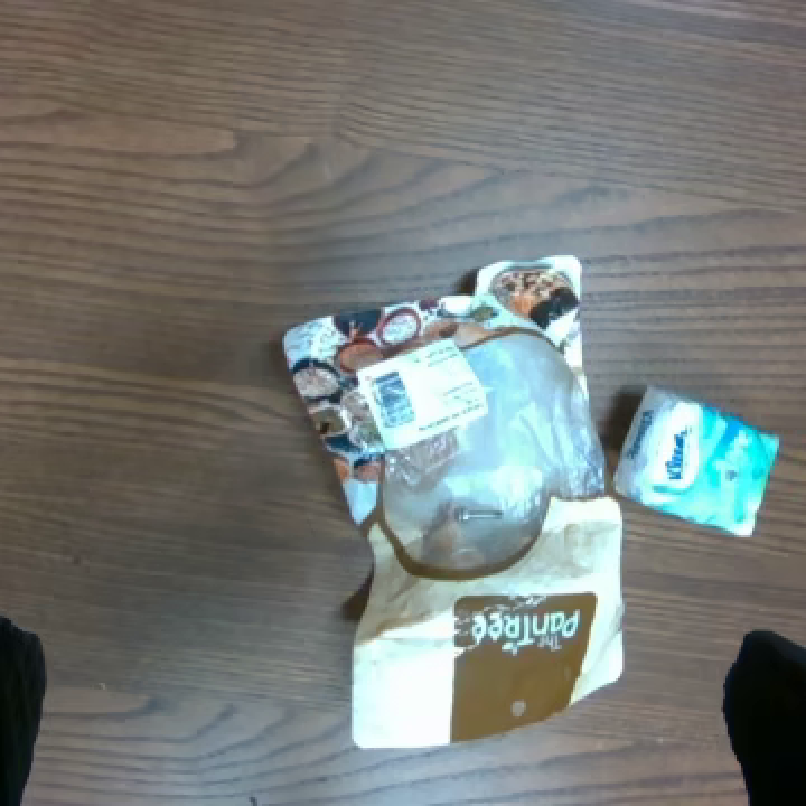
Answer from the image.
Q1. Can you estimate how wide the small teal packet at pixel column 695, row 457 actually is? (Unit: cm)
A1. Approximately 7.3 cm.

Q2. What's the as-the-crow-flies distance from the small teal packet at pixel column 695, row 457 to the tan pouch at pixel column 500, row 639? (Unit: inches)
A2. Approximately 4.8 in.

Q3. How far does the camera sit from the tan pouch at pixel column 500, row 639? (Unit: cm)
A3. Approximately 32.5 cm.

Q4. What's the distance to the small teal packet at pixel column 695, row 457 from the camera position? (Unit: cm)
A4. Approximately 33.3 cm.

